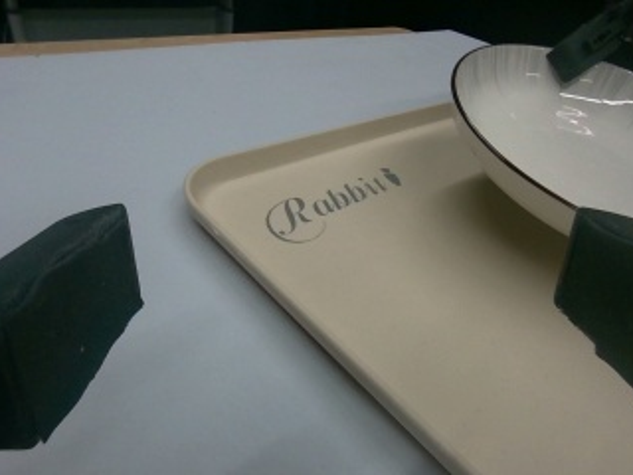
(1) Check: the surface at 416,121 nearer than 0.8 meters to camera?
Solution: Yep
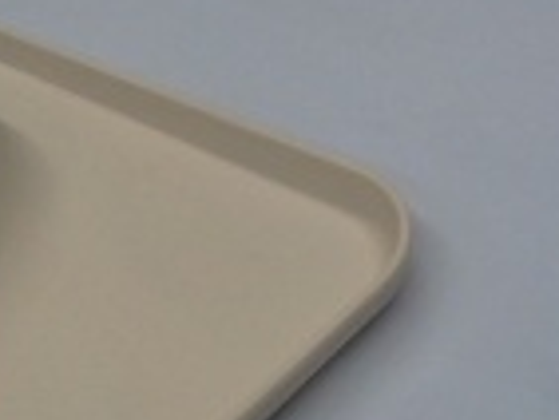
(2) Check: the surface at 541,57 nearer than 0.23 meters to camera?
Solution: Nope
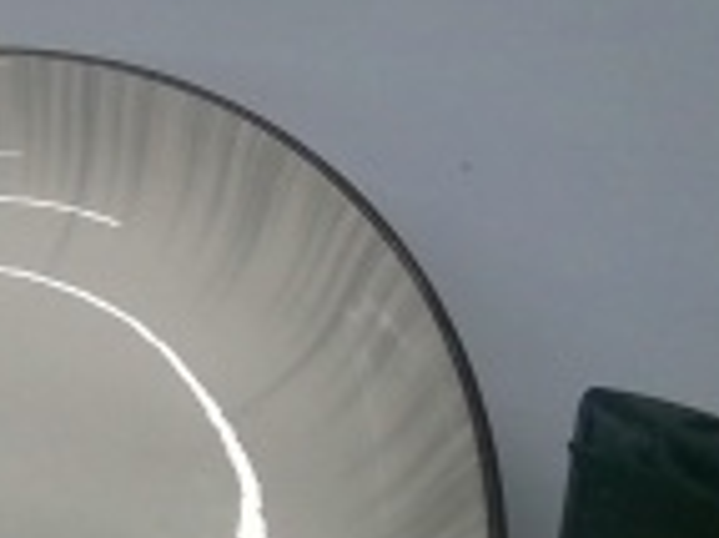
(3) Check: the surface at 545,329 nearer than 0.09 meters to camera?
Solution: Nope
